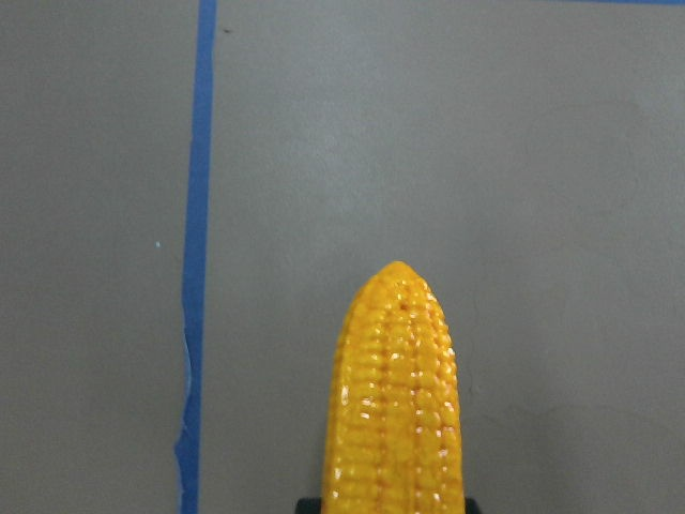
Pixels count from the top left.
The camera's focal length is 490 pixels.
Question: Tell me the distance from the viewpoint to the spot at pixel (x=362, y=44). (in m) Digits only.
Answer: 0.295

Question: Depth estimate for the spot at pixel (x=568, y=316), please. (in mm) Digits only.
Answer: 239

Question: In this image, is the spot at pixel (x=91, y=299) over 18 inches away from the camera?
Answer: No.

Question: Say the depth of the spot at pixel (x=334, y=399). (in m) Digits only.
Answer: 0.156

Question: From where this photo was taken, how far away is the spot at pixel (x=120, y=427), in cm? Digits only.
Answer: 20.2

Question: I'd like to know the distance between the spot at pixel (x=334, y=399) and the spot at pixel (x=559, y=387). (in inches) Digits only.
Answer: 4.9

